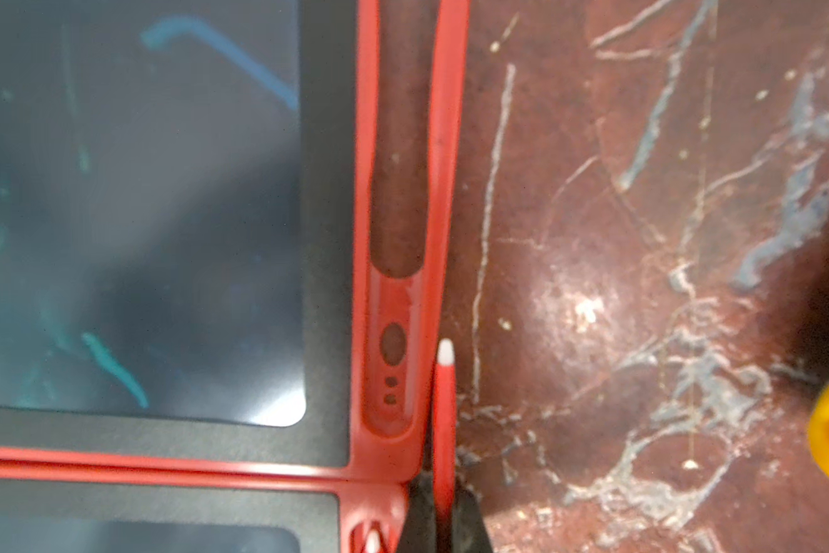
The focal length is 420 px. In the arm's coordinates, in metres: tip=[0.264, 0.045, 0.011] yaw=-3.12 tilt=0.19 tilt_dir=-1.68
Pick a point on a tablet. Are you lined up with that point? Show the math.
Tablet: pixel (102, 60)
Going straight down, the gripper lands at: (443, 512)
Gap right in the image ~ -0.053 m
Gap up in the image ~ 0.086 m
Image right, in the arm's axes = (cos(yaw), sin(yaw)) = (cos(-3.12), sin(-3.12)) = (-1.000, -0.022)
Image up, in the arm's axes = (-sin(yaw), cos(yaw)) = (0.022, -1.000)
Move = gap right * image right + gap up * image up = -0.053 * (-1.000, -0.022) + 0.086 * (0.022, -1.000) = (0.055, -0.085) m
Goal = tip + move = (0.264, 0.045) + (0.055, -0.085) = (0.319, -0.040) m
Distance to move = sqrt(0.055**2 + (-0.085)**2) = 0.101 m
Lined up (within 0.02 m)? 0.101 >= 0.02, so no
